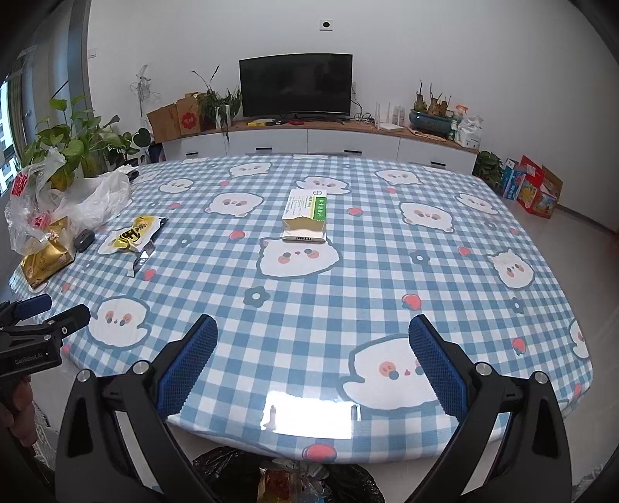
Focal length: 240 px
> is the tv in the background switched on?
no, the tv screen is dark.
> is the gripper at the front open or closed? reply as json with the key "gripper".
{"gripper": "open"}
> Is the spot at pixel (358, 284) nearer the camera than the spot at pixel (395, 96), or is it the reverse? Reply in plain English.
From the camera's viewpoint, the closer of the spot at pixel (358, 284) and the spot at pixel (395, 96) is the spot at pixel (358, 284).
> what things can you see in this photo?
there's a table with a blue and white checked cloth, a small green and white box, some snack wrappers, plastic bags, leafy plants, a tv on a long cabinet, cardboard boxes and a black gripper.
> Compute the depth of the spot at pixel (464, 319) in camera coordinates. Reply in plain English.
From the viewpoint of this photo, the spot at pixel (464, 319) is 9.0 in away.
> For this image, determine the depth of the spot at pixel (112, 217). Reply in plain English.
Measured from the camera, the spot at pixel (112, 217) is 15.0 in away.
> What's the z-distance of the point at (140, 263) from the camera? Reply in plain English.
The camera sees the point at (140, 263) at a depth of 11.3 in.
